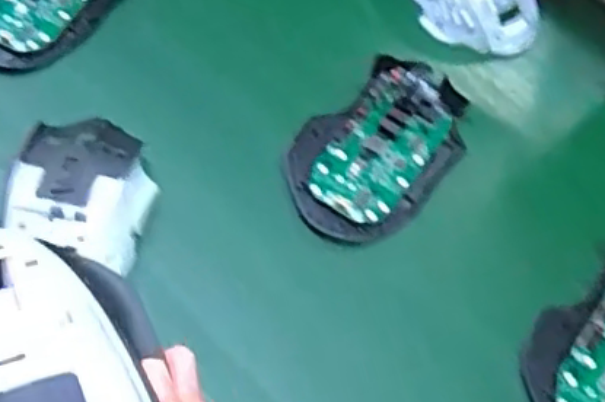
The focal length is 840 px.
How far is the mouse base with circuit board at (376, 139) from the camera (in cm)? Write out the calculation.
Edges: (302, 221), (452, 86)
Actual size: about 10.7 cm
Apparent size = sqrt((452 - 302)^2 + (221 - 86)^2) = 202 px
Distance from the camera = focal length * actual size / apparent size = 840 * 10.7 / 202 = 44.5 cm
